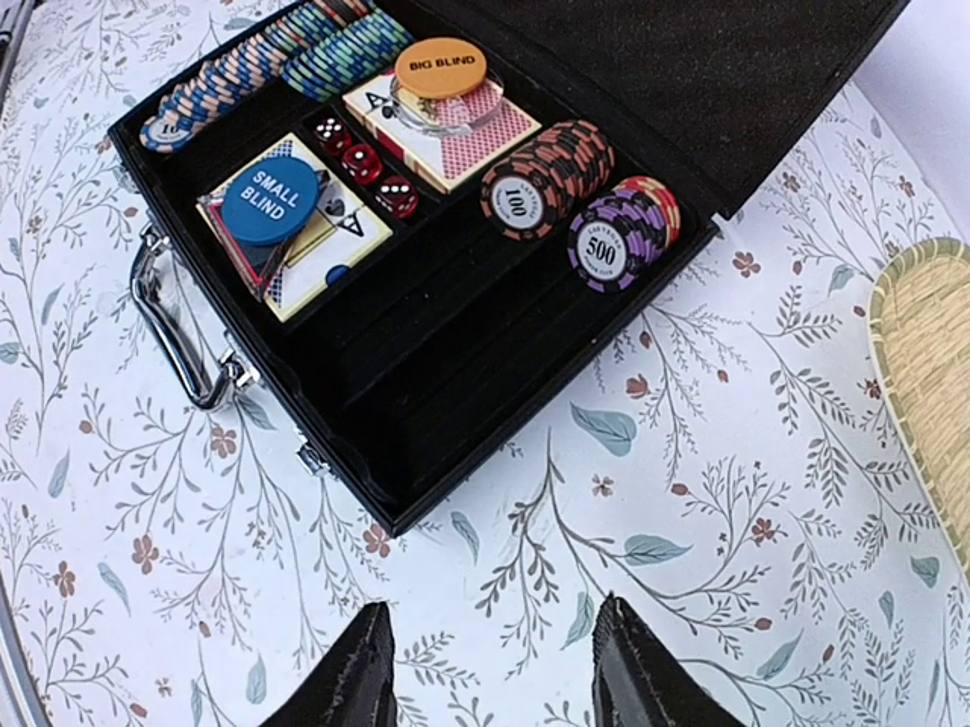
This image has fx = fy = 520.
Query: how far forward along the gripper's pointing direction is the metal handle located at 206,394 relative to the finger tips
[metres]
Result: 0.126 metres.
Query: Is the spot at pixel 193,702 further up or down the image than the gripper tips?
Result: Down.
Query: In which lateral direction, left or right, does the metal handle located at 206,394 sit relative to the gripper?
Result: Left.
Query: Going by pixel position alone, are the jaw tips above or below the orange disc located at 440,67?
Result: Below.
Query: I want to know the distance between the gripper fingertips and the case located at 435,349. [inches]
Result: 5.9 inches.
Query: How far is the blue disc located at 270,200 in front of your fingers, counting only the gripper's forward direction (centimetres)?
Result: 16.4 centimetres.
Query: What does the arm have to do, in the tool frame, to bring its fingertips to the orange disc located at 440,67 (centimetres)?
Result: 2.5 centimetres left, then 12.4 centimetres up, then 22.3 centimetres forward.
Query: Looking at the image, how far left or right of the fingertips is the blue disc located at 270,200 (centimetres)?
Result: 10.0 centimetres left.
